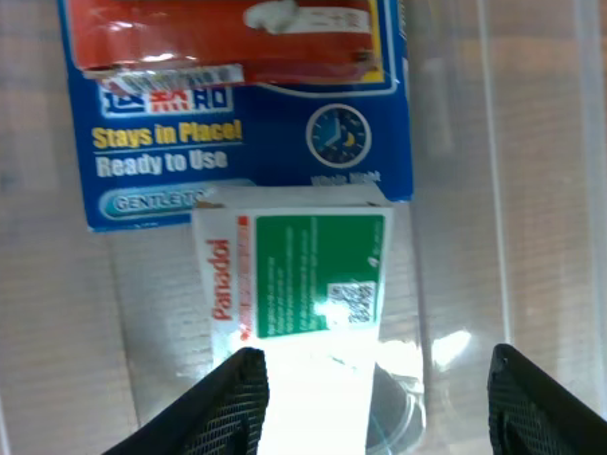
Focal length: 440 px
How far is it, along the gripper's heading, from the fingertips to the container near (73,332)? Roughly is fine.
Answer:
5 cm
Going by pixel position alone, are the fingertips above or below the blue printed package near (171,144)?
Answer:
below
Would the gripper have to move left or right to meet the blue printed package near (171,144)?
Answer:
left
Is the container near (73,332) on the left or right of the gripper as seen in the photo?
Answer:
left
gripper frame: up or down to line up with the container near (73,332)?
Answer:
down
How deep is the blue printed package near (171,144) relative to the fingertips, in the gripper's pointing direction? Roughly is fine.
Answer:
5 cm
